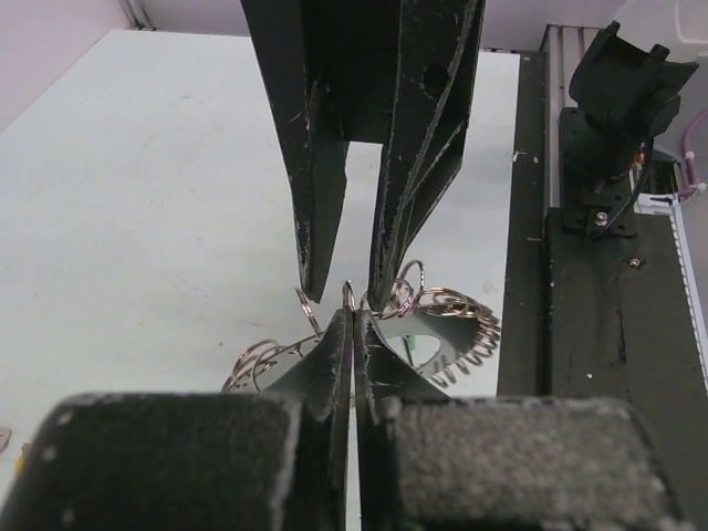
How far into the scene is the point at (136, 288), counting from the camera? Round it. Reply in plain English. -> The camera's distance to the point at (136, 288) comes out to 18 in.
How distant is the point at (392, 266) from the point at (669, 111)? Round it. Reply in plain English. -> Taking depth into account, the point at (669, 111) and the point at (392, 266) are 14 in apart.
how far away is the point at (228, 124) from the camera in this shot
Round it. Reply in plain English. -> In camera coordinates, the point at (228, 124) has a depth of 23 in.
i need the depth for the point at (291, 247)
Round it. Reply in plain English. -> Relative to the camera, the point at (291, 247) sits at a depth of 18 in.
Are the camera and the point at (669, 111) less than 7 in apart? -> no
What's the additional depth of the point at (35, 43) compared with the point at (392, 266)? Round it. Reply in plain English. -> How much farther the point at (35, 43) is than the point at (392, 266) from the camera: 18 in.
